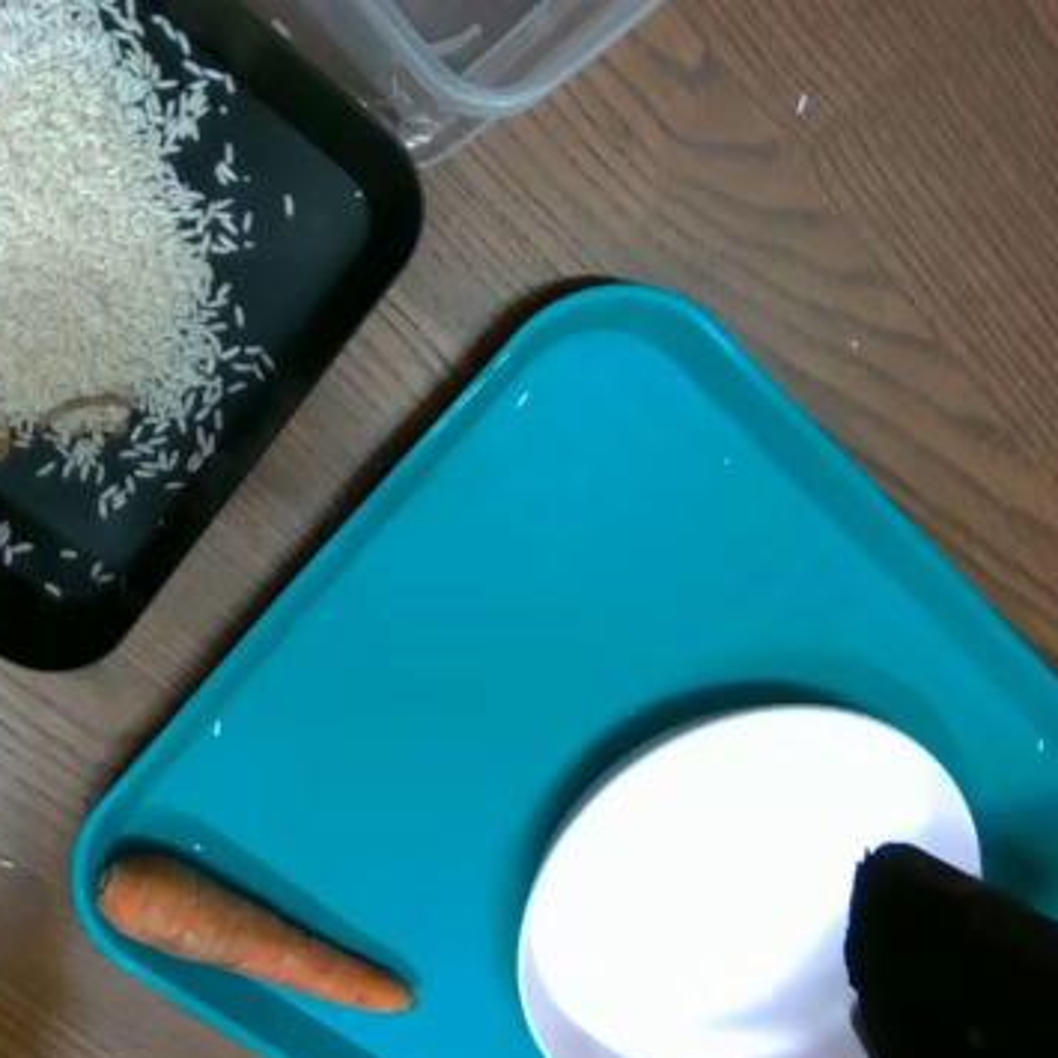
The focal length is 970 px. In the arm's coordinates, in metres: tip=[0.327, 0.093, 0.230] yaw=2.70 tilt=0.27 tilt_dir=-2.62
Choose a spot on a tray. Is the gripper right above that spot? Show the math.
Tray: pixel (624, 564)
Where the gripper would land: (281, 472)
Error right in the picture ≈ 0.120 m
Error up in the picture ≈ -0.034 m
Picture right, in the arm's axes = (cos(yaw), sin(yaw)) = (cos(2.70), sin(2.70)) = (-0.904, 0.427)
Picture up, in the arm's axes = (-sin(yaw), cos(yaw)) = (-0.427, -0.904)
Move = error right * picture right + error up * picture up = 0.120 * (-0.904, 0.427) + (-0.034) * (-0.427, -0.904) = (-0.094, 0.082) m
Target = tip + move = (0.327, 0.093) + (-0.094, 0.082) = (0.233, 0.175) m
Distance to move = sqrt((-0.094)^2 + 0.082^2) = 0.125 m
Lined up (within 0.02 m)? 0.125 >= 0.02, so no
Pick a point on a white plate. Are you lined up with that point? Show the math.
White plate: pixel (683, 919)
Where the gripper would land: (281, 472)
Error right in the picture ≈ 0.155 m
Error up in the picture ≈ -0.181 m
Picture right, in the arm's axes = (cos(yaw), sin(yaw)) = (cos(2.70), sin(2.70)) = (-0.904, 0.427)
Picture up, in the arm's axes = (-sin(yaw), cos(yaw)) = (-0.427, -0.904)
Move = error right * picture right + error up * picture up = 0.155 * (-0.904, 0.427) + (-0.181) * (-0.427, -0.904) = (-0.063, 0.230) m
Target = tip + move = (0.327, 0.093) + (-0.063, 0.230) = (0.264, 0.323) m
Distance to move = sqrt((-0.063)^2 + 0.230^2) = 0.238 m
Lined up (within 0.02 m)? 0.238 >= 0.02, so no
